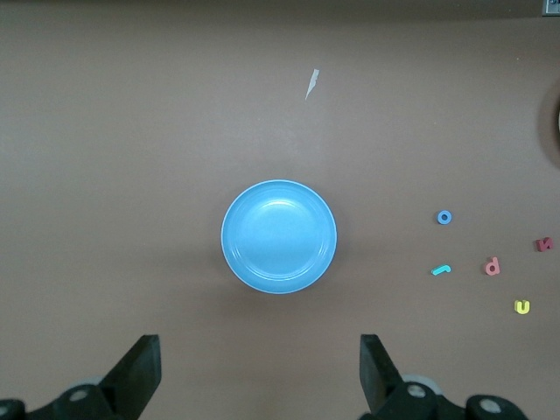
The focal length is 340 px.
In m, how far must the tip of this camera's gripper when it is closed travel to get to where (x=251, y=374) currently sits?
0.524

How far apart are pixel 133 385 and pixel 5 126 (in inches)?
25.57

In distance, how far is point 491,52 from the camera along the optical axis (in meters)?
0.583

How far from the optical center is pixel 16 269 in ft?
1.960

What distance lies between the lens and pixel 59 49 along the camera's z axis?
562 millimetres

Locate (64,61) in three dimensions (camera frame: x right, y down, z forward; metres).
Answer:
(-0.367, -0.256, 0.565)

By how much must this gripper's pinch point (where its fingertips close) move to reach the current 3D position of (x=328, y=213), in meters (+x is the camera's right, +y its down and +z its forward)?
(0.089, -0.062, 0.418)

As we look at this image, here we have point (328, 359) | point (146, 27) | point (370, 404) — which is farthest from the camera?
point (328, 359)

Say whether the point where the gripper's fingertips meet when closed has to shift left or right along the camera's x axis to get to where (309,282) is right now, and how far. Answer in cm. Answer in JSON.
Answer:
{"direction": "right", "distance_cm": 5.7}

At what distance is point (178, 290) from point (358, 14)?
0.572 m

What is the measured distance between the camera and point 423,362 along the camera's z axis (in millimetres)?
636

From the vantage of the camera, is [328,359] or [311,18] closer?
[311,18]

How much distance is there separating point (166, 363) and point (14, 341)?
27.6cm

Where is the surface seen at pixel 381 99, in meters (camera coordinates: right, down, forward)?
(0.172, -0.199, 0.586)

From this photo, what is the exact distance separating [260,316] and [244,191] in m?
0.230

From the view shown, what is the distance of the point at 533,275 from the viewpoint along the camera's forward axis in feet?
2.056

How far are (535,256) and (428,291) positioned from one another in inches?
8.24

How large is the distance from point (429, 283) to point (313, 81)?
0.417 meters

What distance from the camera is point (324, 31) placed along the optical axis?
1.875ft

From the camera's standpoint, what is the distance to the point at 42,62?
0.564 metres

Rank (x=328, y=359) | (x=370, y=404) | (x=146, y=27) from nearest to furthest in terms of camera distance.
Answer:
(x=370, y=404) → (x=146, y=27) → (x=328, y=359)

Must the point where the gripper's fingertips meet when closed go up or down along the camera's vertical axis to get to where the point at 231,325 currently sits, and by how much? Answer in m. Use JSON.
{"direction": "down", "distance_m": 0.143}

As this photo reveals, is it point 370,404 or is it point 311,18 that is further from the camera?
point 311,18

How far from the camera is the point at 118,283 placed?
60.6 cm

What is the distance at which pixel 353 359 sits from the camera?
0.632m

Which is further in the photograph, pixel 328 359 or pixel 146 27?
pixel 328 359

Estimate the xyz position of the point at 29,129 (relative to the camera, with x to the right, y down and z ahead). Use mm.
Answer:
(-433, -145, 574)
